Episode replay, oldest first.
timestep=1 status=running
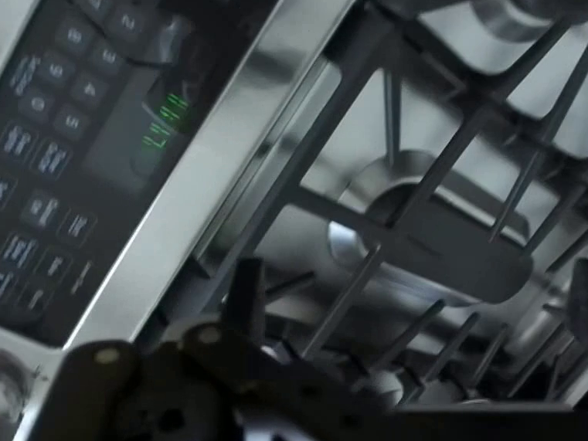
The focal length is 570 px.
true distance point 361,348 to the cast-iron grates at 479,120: 205 millimetres
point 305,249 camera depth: 370 millimetres
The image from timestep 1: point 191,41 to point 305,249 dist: 151 millimetres
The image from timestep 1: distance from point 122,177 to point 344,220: 127 millimetres
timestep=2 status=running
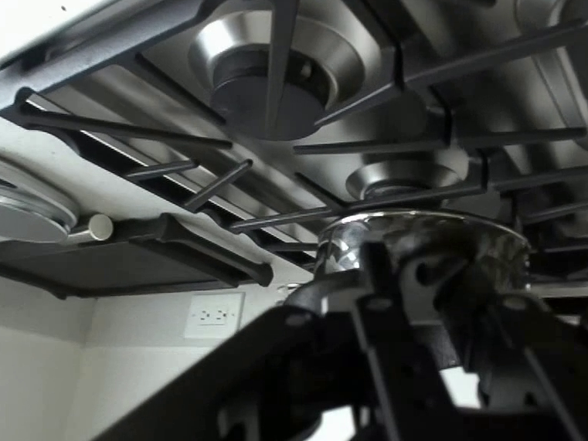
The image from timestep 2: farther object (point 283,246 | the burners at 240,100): point 283,246
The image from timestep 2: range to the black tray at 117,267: 814 millimetres
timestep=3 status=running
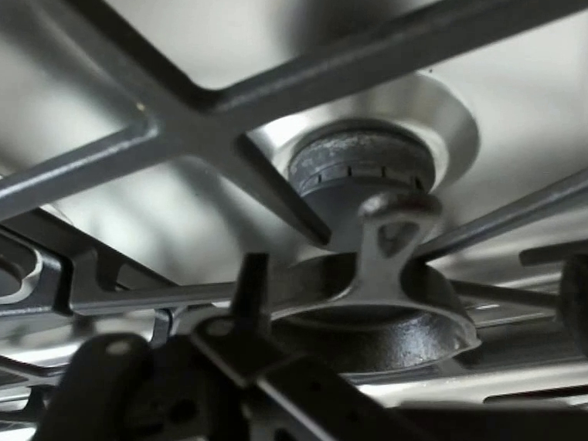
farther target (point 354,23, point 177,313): point 177,313
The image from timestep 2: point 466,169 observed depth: 435 millimetres
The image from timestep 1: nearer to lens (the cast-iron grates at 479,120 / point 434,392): the cast-iron grates at 479,120
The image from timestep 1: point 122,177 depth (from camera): 305 millimetres
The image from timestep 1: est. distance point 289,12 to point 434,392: 378 millimetres
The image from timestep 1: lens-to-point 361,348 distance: 456 millimetres
